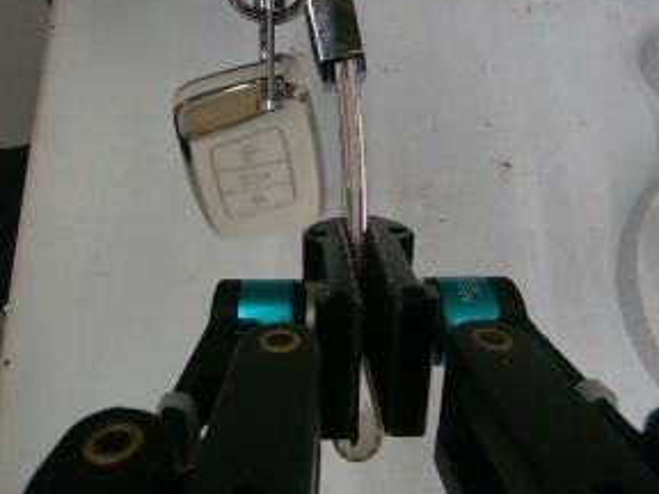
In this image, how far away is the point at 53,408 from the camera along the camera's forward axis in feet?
0.727

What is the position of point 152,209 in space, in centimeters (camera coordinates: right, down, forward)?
(-9.3, -2.0, 25.6)

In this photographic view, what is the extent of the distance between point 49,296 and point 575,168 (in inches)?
11.32

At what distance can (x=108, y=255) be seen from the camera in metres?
0.246

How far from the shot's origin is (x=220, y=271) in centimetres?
24.9

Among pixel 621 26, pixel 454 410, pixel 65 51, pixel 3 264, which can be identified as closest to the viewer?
pixel 454 410

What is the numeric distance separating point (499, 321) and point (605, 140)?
0.265 m

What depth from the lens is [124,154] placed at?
0.867 ft

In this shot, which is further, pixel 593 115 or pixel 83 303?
pixel 593 115

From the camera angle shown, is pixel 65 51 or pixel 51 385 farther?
pixel 65 51

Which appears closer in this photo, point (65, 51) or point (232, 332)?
point (232, 332)

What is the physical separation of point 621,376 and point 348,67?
236 mm

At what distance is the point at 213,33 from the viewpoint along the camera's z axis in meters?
0.294

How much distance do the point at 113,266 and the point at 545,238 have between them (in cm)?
22.5

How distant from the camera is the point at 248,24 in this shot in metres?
0.298

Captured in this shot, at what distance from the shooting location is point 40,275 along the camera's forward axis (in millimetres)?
240

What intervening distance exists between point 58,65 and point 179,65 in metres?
0.070

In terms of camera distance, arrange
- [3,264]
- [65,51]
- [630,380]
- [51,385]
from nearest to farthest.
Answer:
[51,385], [630,380], [65,51], [3,264]

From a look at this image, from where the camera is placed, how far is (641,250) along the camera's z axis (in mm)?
257

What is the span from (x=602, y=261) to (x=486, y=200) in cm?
6.8

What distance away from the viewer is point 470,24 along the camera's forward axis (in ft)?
1.022

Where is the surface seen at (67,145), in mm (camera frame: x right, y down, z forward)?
(-143, -56, 263)

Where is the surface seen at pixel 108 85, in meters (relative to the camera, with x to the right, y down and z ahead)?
(-0.127, -0.093, 0.276)
